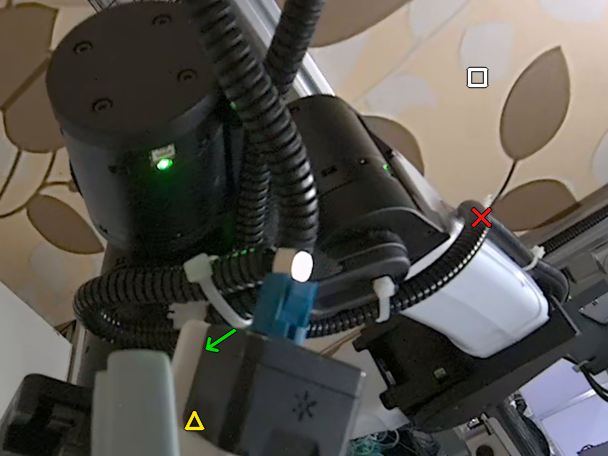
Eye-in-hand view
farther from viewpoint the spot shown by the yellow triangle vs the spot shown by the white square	spot shown by the white square
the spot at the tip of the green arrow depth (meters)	0.14
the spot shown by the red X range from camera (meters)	0.34
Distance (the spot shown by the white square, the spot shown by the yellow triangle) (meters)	0.67
